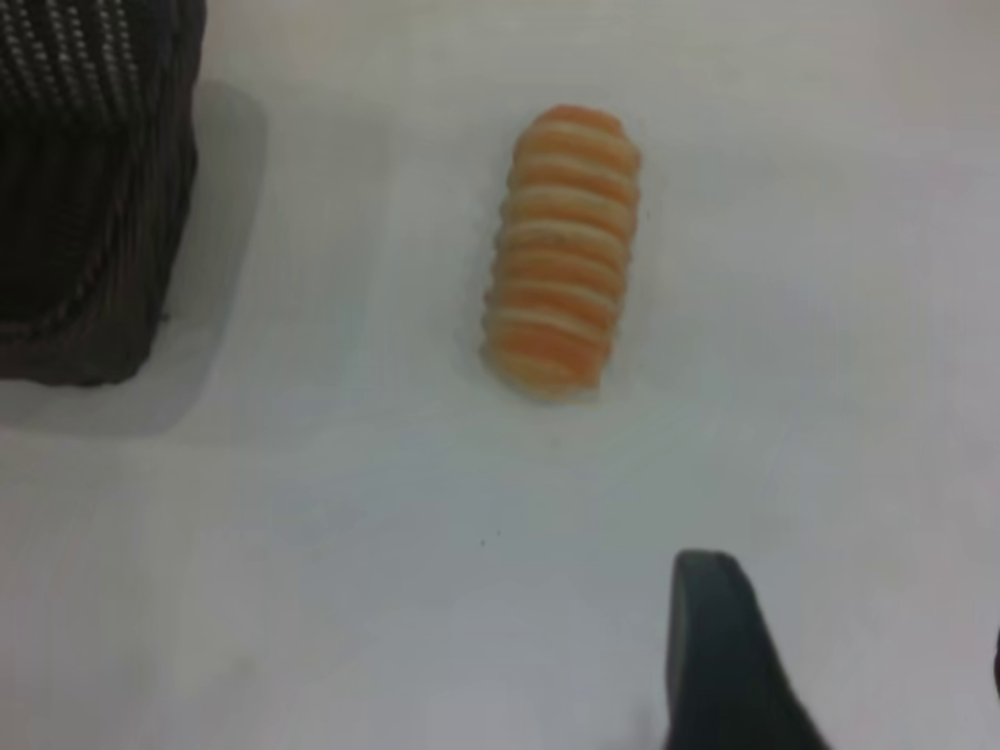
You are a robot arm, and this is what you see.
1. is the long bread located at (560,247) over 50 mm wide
yes
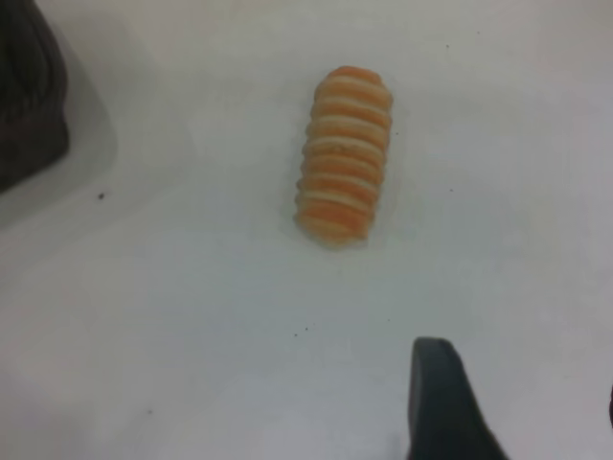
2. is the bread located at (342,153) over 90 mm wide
no
